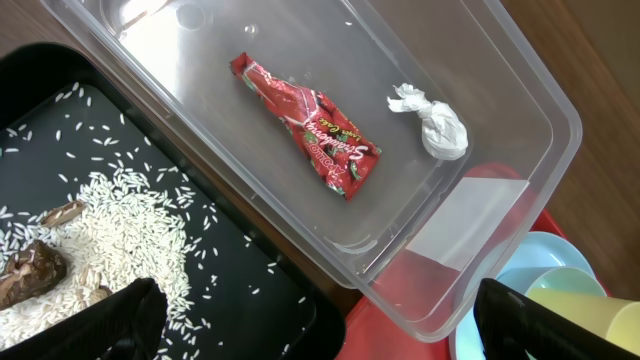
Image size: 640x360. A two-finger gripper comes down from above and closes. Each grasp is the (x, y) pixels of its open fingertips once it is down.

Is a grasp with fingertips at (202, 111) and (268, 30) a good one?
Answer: No

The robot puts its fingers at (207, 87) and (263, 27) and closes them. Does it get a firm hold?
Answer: No

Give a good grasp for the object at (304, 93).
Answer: [[279, 149], [329, 90]]

